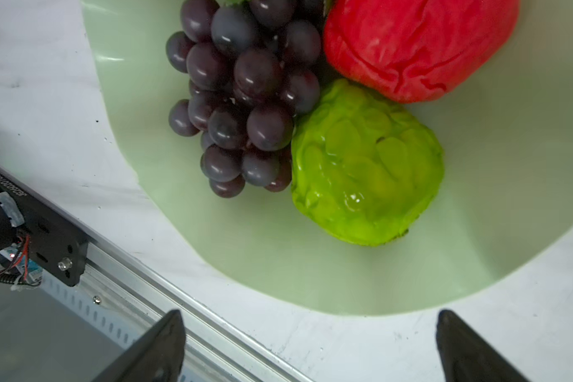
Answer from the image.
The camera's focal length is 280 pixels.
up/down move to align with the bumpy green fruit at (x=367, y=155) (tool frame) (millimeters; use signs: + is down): -43
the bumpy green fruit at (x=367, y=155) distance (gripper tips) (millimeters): 60
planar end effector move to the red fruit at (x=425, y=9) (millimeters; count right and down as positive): (40, -89)
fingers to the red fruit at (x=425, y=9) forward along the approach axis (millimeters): 41
